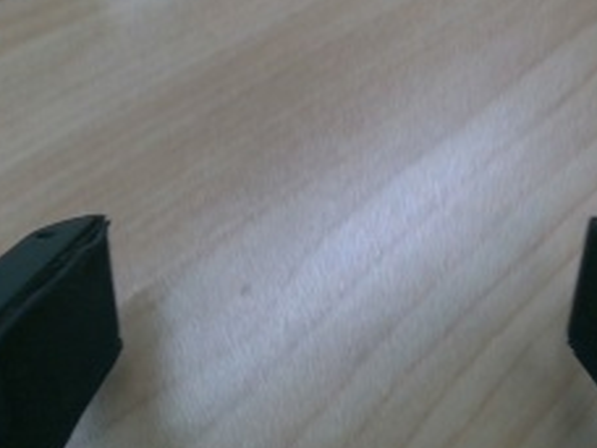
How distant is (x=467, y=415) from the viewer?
0.333 ft

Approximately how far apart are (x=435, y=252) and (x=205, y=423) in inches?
2.20

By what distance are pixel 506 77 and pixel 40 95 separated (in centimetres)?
10.8

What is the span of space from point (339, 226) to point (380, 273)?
0.043 ft

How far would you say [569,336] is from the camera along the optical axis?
0.106 metres

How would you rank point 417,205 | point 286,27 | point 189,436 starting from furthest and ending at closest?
point 286,27
point 417,205
point 189,436

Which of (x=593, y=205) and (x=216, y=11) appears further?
(x=216, y=11)

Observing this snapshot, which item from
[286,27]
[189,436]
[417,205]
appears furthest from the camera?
[286,27]

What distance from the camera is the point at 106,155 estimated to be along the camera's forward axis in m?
0.125

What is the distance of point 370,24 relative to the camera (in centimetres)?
14.2

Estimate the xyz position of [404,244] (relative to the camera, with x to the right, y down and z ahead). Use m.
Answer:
(0.022, 0.004, 0.116)

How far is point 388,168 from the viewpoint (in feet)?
0.407

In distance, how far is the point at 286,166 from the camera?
0.124 metres

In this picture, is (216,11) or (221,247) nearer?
(221,247)

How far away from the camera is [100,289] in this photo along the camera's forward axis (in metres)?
0.088

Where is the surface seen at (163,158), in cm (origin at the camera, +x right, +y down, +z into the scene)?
(-2.9, -1.4, 12.4)

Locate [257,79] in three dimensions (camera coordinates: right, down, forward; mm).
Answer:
(-9, -33, 134)

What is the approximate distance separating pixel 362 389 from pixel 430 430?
0.047ft

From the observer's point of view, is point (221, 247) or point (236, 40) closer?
point (221, 247)

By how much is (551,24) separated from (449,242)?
6.8 cm

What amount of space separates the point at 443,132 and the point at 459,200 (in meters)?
0.017

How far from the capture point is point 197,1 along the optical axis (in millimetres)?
144

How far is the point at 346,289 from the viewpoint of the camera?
0.112 m
